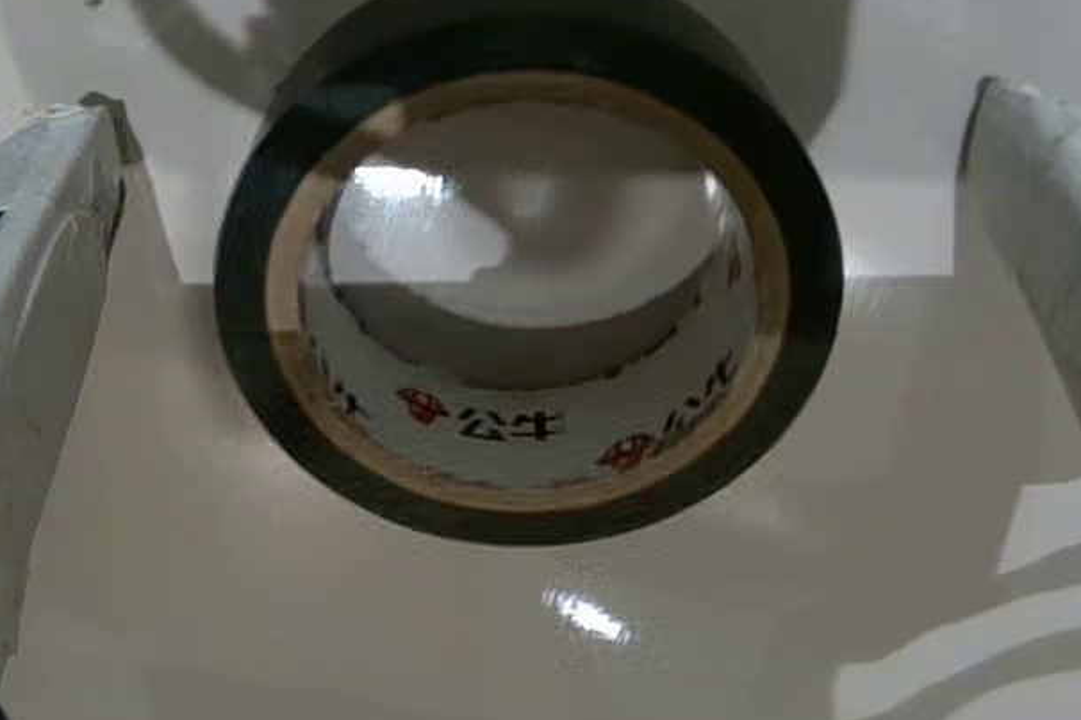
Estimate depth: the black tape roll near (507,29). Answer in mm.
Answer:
117
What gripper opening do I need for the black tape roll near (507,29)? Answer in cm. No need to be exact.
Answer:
7
